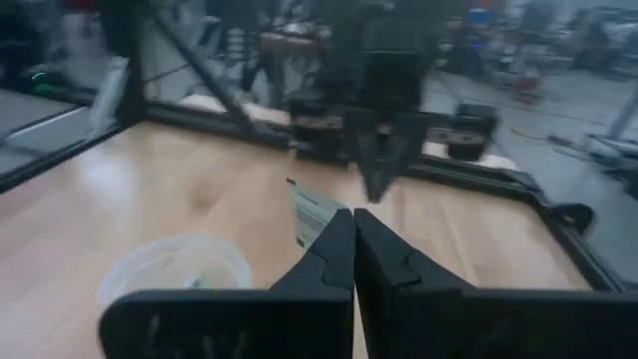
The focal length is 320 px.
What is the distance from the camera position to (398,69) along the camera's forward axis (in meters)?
0.263

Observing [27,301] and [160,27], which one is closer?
[27,301]

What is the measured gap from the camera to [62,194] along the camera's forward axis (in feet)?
1.270

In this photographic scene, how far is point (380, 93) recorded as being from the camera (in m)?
0.278

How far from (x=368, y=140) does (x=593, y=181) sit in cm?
353.4

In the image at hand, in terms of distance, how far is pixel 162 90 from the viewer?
613 millimetres

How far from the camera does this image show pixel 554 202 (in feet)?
1.695

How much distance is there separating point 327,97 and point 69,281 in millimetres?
286

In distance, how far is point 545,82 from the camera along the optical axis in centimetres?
407.7

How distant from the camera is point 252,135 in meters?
0.578

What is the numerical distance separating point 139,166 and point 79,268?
0.197m

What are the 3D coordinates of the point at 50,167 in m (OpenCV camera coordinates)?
(-0.359, -0.016, 0.432)

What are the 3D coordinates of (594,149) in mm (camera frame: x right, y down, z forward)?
(2798, -304, 3230)

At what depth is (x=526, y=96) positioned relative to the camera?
395.5 cm

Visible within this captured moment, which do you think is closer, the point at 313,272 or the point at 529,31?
the point at 313,272

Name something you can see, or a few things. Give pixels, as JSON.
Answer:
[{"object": "small teal-and-white packet", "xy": [313, 215]}]

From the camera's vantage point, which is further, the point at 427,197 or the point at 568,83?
the point at 568,83

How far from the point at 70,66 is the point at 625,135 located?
445.5 cm
